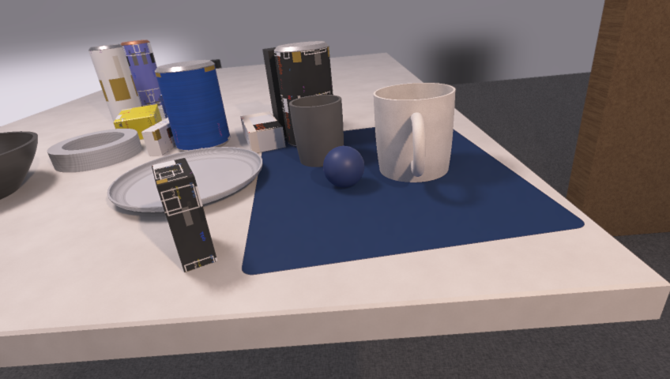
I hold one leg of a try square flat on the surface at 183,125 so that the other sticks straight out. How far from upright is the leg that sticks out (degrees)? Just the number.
90
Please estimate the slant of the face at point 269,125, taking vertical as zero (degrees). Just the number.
88
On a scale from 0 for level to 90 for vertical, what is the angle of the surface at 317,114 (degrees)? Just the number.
90
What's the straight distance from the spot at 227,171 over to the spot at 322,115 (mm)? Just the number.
126
